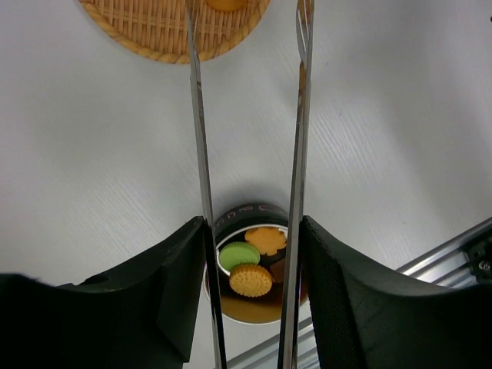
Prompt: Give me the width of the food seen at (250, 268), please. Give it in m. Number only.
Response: 0.048

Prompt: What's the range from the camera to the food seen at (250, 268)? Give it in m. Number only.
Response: 0.322

